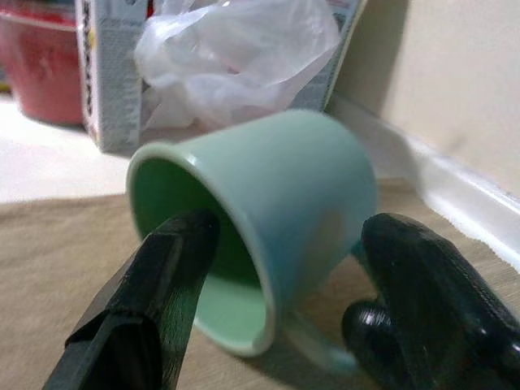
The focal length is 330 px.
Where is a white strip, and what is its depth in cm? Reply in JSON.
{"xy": [481, 210], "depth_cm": 26.1}
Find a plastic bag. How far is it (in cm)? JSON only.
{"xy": [228, 62], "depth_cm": 20.7}
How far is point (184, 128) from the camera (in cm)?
30.5
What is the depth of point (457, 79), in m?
0.281
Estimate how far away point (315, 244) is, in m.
0.110
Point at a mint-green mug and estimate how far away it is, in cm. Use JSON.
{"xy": [286, 179], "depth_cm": 10.7}
